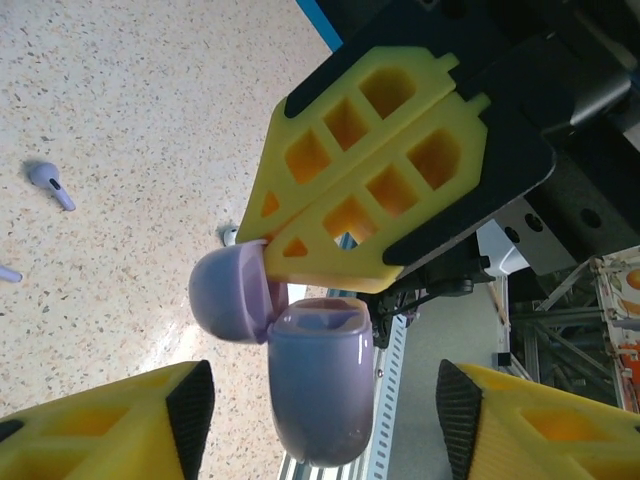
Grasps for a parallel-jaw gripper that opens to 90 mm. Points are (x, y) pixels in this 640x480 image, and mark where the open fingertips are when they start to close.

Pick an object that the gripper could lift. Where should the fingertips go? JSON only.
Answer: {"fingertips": [[25, 202], [79, 178]]}

